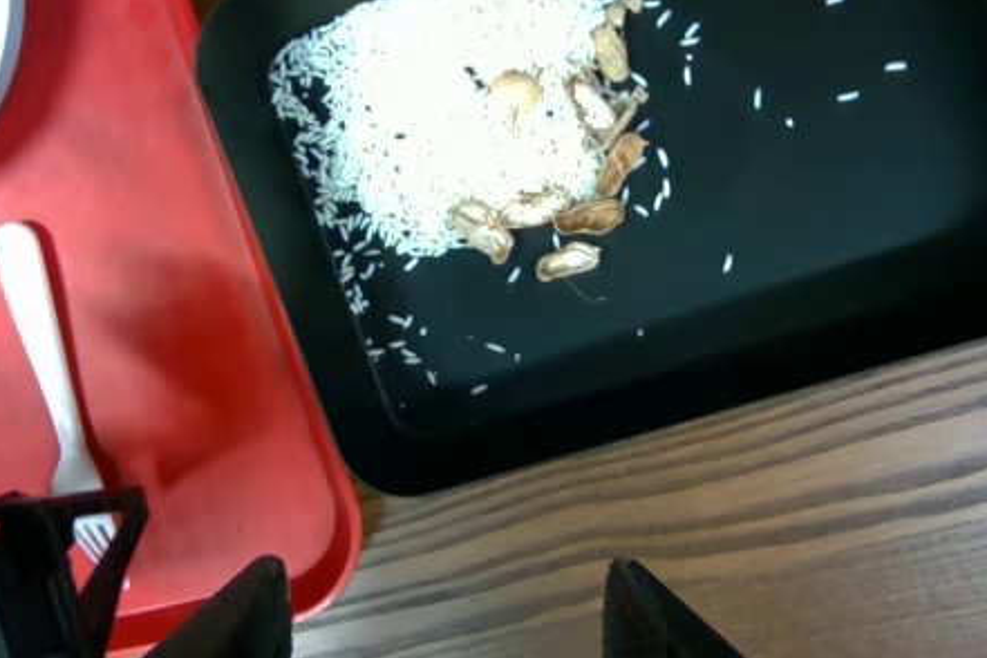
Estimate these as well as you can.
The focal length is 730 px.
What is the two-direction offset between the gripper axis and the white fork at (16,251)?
left 7.3 in and down 1.1 in
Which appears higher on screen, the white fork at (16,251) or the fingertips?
the white fork at (16,251)
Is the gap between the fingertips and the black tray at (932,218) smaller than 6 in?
no
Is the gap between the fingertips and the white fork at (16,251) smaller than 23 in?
yes
